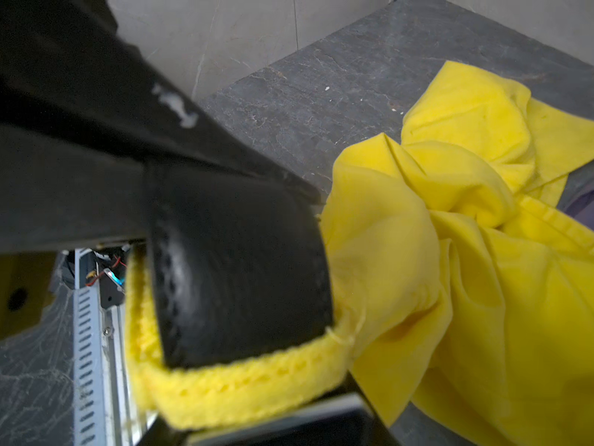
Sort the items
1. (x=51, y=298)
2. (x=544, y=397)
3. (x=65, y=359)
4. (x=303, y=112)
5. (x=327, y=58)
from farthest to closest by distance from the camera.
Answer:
(x=327, y=58) > (x=303, y=112) > (x=65, y=359) > (x=544, y=397) > (x=51, y=298)

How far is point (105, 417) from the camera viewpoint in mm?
264

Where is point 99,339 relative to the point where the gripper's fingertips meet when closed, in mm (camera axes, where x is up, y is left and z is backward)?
(-94, 254, -210)

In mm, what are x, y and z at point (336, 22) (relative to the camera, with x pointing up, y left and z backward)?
(464, -94, -634)

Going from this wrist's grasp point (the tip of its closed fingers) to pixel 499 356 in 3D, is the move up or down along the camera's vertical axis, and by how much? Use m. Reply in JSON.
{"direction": "down", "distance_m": 0.048}

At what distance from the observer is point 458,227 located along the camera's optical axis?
242 millimetres

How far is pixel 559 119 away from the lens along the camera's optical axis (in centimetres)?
36.7

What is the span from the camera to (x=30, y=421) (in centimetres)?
26.7

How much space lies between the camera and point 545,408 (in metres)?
0.207

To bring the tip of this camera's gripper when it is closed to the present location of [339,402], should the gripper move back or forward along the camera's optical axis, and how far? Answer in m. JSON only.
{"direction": "back", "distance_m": 0.042}

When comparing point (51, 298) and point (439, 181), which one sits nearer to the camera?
point (51, 298)

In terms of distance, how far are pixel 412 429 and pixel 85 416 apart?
35.6 centimetres

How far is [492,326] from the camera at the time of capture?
8.66 inches

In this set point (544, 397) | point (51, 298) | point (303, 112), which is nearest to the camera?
point (51, 298)

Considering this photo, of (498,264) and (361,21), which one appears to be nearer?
(498,264)

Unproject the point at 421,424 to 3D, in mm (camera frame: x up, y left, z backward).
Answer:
(-176, -115, -248)

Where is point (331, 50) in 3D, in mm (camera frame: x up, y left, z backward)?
(339, -69, -538)

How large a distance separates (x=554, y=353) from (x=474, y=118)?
0.824 feet

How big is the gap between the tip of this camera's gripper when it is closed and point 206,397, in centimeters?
5.7

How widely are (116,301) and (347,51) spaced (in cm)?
59.2

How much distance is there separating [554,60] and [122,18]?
0.730 m

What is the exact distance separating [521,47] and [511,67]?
0.174 feet

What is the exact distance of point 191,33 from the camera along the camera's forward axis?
49.4 cm

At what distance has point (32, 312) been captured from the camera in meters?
0.077

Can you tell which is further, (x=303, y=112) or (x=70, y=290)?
(x=303, y=112)

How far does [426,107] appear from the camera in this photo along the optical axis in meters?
0.362

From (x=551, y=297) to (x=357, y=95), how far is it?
373 millimetres
